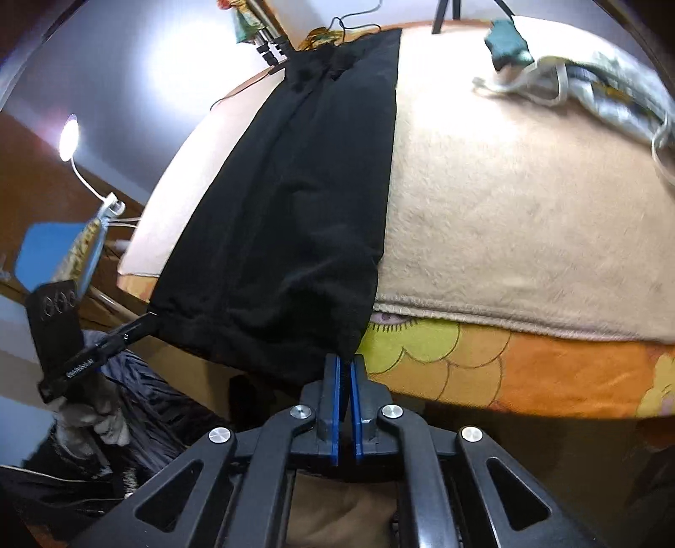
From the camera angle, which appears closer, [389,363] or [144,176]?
[389,363]

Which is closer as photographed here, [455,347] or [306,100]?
[455,347]

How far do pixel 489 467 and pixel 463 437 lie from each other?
0.044ft

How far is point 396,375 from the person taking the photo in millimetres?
131

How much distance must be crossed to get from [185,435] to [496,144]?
573 millimetres

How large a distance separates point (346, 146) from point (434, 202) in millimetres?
83

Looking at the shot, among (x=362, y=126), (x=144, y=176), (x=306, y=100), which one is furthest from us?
(x=144, y=176)

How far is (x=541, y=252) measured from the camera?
11.1 centimetres

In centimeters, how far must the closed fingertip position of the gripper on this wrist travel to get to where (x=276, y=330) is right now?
4.4

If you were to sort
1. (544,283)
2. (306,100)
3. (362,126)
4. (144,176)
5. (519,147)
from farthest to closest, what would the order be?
(144,176)
(306,100)
(362,126)
(519,147)
(544,283)

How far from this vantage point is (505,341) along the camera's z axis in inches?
4.39

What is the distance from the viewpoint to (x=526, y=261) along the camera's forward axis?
11.4cm

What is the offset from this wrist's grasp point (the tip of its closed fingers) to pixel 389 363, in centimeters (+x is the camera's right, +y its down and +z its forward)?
(2.6, 0.2, 0.5)

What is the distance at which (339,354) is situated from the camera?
12.8 cm

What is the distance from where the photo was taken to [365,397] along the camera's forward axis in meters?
0.086

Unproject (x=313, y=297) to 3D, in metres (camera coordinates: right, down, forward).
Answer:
(-0.014, 0.002, 0.139)

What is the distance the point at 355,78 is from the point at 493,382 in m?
0.310

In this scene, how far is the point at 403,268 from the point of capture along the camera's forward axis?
146mm

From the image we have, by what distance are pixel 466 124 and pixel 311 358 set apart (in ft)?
0.679

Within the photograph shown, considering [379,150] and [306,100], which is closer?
[379,150]

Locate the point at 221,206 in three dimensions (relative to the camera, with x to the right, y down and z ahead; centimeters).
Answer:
(-10.7, -7.8, 20.9)

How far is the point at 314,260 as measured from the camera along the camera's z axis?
14.9cm

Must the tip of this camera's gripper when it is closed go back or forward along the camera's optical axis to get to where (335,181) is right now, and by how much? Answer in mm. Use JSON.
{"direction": "forward", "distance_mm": 40}

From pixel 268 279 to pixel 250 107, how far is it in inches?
14.01

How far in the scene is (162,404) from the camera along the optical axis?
1.090ft

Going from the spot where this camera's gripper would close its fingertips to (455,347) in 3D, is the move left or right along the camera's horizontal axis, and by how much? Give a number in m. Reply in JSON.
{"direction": "right", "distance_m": 0.058}

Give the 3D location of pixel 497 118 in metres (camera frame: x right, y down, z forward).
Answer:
(0.124, -0.137, 0.141)
